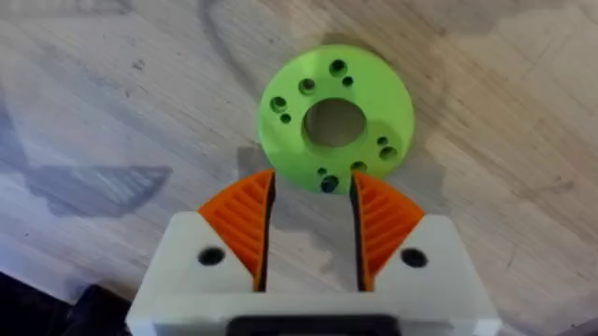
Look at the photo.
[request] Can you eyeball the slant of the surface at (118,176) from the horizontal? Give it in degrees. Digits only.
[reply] 0
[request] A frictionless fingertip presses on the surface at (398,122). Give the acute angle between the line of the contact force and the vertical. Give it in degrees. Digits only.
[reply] 4
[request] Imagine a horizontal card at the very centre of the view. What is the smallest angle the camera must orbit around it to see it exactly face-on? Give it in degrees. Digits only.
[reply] 28
